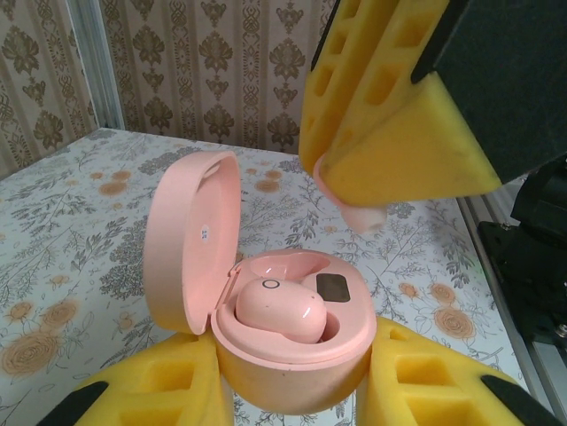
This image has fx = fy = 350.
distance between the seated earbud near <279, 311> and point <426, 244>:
427 mm
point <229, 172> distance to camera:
102 mm
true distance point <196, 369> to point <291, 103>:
663 mm
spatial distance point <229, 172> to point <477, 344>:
336 mm
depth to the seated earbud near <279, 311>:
75 mm
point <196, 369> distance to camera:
67 mm
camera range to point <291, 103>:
682 mm
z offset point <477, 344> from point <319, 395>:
262 mm
